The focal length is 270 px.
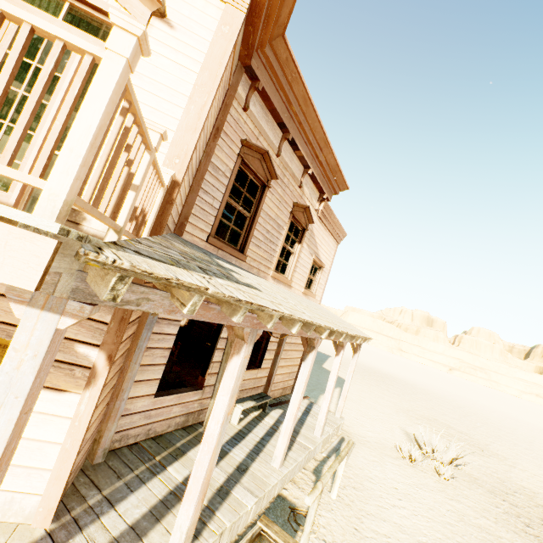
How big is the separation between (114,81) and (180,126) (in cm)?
219

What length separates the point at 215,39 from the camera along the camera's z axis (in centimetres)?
346

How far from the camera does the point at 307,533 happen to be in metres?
4.10

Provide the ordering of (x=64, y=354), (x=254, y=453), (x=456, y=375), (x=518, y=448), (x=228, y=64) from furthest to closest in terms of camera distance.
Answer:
(x=456, y=375)
(x=518, y=448)
(x=254, y=453)
(x=228, y=64)
(x=64, y=354)

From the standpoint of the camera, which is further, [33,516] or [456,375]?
[456,375]

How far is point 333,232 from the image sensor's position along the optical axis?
1034 cm

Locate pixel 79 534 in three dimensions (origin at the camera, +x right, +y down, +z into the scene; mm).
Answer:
(-2056, 2818, 2904)

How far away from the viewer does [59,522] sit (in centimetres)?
297

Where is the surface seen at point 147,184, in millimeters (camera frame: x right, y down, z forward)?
(-1141, -798, 2492)

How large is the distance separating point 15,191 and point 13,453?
259cm

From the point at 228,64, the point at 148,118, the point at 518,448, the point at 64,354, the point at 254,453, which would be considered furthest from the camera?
the point at 518,448

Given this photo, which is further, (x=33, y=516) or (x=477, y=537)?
(x=477, y=537)

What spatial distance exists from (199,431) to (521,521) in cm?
897

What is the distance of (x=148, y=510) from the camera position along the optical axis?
3459mm

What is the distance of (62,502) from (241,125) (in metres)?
6.12

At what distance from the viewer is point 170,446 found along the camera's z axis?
4.86 meters

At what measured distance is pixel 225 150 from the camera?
494cm

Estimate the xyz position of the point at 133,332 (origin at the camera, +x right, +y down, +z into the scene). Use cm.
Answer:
(-206, 91, 405)

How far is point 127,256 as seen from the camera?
159 centimetres

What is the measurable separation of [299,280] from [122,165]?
7.36 meters

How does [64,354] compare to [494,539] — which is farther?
[494,539]

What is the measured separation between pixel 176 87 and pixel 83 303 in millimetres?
3025

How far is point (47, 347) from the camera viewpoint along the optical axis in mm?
1519
